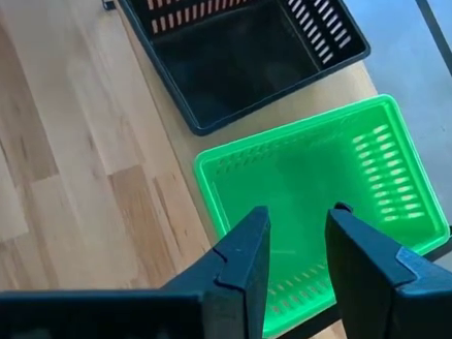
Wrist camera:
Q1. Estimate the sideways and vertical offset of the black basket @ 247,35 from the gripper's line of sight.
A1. 0.029 meters to the left, 0.057 meters up

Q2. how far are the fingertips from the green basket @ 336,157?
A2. approx. 0.190 meters

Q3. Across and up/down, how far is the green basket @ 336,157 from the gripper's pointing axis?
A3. 0.050 meters to the right, 0.043 meters down

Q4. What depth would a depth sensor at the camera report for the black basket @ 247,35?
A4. approx. 0.295 meters

